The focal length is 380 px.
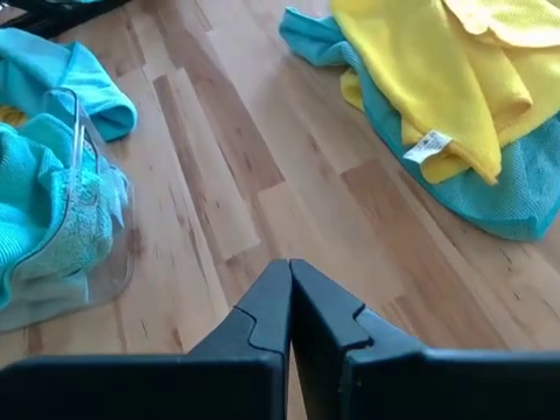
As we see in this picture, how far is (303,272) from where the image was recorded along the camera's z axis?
96 millimetres

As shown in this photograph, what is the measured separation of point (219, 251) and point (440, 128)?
0.671 feet

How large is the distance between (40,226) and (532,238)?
13.91 inches

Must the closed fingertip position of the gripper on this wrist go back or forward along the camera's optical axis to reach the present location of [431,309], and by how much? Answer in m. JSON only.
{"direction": "forward", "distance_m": 0.162}

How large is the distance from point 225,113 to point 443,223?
9.69 inches

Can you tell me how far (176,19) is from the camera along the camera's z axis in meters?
0.536

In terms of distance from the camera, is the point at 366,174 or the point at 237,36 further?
the point at 237,36

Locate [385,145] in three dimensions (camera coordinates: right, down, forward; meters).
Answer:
(0.095, -0.059, 0.351)

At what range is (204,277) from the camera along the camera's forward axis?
0.316 metres

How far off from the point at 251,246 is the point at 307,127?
13.7 cm

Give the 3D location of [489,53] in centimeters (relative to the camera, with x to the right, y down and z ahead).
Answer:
(16.5, -12.4, 30.9)

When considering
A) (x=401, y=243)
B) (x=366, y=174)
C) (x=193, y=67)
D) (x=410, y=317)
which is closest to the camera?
(x=410, y=317)

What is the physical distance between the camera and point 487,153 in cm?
28.2

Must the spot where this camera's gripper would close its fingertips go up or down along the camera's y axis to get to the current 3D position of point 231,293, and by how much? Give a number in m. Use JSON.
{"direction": "down", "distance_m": 0.049}

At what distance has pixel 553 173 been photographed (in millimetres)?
302

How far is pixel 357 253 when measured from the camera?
30.3 centimetres

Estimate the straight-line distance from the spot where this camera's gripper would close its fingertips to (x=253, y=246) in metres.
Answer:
0.215

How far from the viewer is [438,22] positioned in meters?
0.337

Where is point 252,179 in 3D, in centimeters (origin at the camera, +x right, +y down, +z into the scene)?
(-2.7, -2.9, 36.0)

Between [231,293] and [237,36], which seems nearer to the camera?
[231,293]

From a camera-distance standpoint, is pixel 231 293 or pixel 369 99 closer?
pixel 231 293

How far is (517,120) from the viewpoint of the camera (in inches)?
11.65

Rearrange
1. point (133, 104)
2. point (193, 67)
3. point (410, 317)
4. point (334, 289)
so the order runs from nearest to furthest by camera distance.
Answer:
point (334, 289)
point (410, 317)
point (133, 104)
point (193, 67)

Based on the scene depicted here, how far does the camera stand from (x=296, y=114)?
1.285 feet

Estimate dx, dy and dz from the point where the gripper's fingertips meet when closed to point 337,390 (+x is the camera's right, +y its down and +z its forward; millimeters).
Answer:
(6, 12, -45)

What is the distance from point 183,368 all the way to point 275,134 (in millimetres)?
361

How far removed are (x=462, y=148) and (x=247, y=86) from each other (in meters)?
0.241
